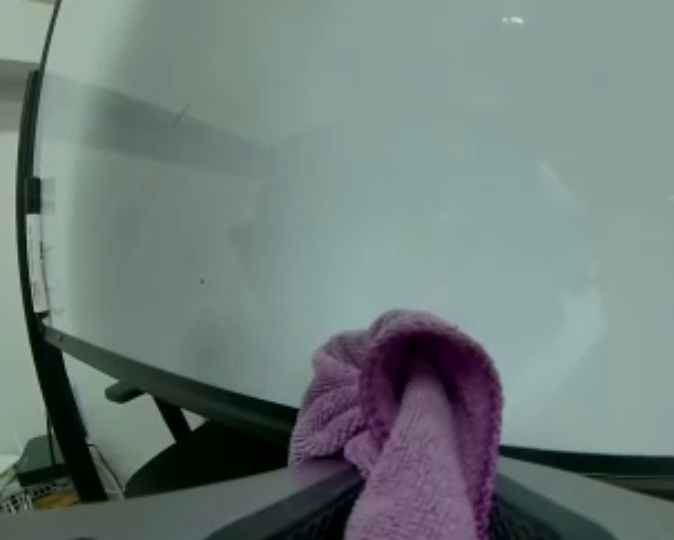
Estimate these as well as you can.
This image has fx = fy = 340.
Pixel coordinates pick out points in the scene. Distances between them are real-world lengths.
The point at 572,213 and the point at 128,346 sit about 78 centimeters from each other.
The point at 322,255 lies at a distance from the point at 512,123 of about 26 centimeters.
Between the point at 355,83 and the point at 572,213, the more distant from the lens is the point at 355,83.
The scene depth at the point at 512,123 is 30 centimeters.
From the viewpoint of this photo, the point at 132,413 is 95 centimeters away.
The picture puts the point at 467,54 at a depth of 32 centimeters.
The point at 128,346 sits 65 centimeters from the camera.
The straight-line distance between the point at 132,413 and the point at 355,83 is 108 centimeters.
